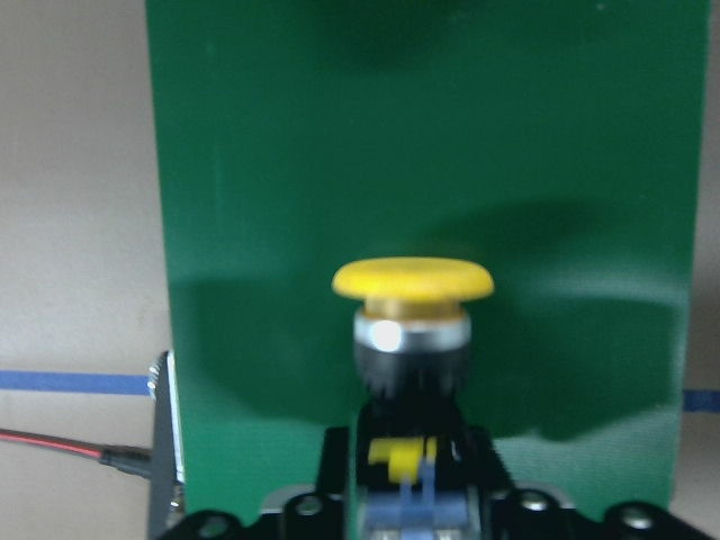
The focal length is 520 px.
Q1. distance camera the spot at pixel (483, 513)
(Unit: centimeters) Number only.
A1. 12.2

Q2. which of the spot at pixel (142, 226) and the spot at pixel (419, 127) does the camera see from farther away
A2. spot at pixel (142, 226)

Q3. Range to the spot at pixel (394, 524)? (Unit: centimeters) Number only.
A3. 12.0

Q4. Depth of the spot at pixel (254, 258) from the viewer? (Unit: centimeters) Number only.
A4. 15.6

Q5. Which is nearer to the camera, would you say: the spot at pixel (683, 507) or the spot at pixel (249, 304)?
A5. spot at pixel (249, 304)

